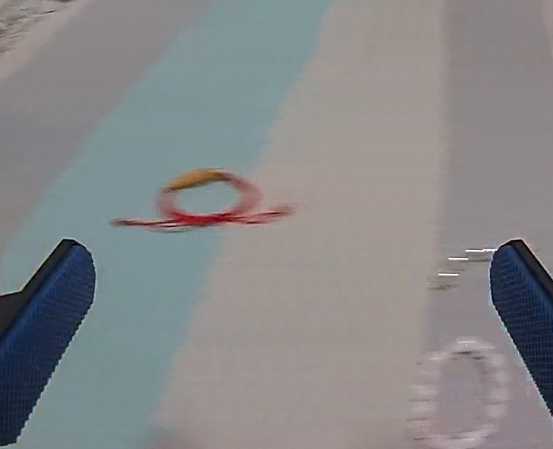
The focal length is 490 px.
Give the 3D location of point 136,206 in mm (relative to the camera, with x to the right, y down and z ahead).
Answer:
(-105, -11, 362)

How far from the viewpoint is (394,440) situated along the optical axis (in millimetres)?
267

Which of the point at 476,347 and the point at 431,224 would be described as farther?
the point at 431,224

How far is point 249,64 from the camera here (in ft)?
1.56

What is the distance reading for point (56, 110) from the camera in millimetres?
422

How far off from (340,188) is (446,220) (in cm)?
8.6

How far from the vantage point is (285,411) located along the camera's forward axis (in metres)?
0.28

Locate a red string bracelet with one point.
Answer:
[209,204]

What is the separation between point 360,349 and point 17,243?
0.834 feet

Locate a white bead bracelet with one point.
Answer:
[459, 396]

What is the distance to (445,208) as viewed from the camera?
0.37 metres

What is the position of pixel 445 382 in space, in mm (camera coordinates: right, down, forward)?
(103, 104, 287)

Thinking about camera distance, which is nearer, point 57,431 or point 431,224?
point 57,431

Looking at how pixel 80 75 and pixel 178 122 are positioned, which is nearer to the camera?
pixel 178 122

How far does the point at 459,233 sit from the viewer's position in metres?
0.35

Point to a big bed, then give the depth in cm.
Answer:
[363,37], 51.2 cm

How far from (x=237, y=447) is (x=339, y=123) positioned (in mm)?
283

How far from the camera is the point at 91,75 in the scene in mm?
456

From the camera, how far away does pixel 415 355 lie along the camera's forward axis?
0.30 meters

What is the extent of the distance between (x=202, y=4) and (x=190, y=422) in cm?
47.1
